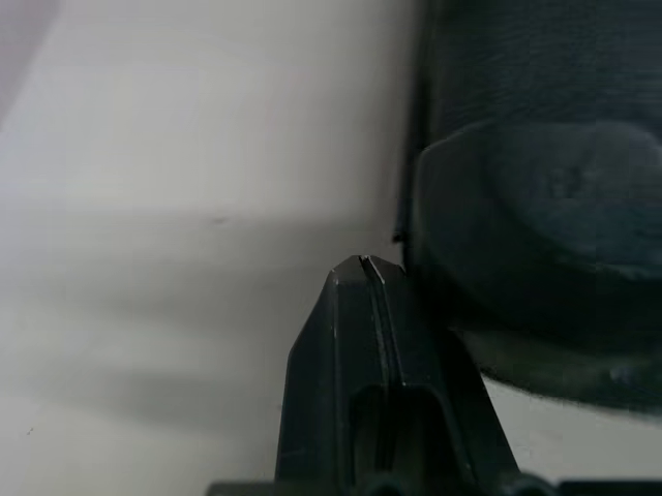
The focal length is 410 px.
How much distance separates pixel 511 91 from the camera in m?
0.067

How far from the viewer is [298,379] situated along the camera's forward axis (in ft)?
0.204

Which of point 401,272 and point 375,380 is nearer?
point 375,380

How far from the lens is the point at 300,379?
62mm

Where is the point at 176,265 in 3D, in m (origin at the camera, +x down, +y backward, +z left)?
(0.005, -0.120, 0.045)

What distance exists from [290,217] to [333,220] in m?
0.013

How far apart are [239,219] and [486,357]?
80 mm

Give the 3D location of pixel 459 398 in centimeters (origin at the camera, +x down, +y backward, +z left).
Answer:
(2.2, -5.9, -1.9)

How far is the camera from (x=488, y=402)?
61 millimetres

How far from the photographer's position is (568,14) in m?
0.070

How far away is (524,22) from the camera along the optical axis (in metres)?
0.072

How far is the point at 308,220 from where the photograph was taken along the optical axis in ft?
0.383

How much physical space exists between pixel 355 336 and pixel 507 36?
60mm

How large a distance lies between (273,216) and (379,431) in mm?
73

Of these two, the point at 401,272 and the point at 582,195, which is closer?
the point at 582,195

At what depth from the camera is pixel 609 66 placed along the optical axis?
0.063m

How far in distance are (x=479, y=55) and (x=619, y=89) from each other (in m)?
0.024

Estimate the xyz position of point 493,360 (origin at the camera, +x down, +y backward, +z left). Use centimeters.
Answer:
(1.9, -6.8, -2.7)

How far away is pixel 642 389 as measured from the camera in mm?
63
